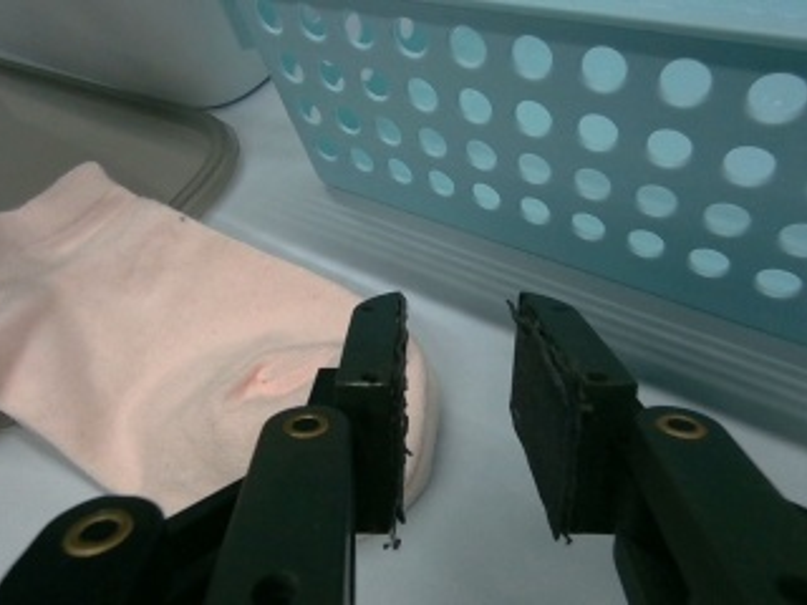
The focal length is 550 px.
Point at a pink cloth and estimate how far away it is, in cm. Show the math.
Pixel: (132, 334)
Edge pixels: (61, 449), (172, 209)
Size in the image = √((172 - 61)² + (449 - 209)²) = 264 px
Physical size ≈ 8.4 cm
Depth = focal length × physical size / size in the image = 550 × 8.4 / 264 = 17.5 cm
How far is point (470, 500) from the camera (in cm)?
13.0
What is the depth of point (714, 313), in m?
0.144
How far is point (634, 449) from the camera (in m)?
0.069
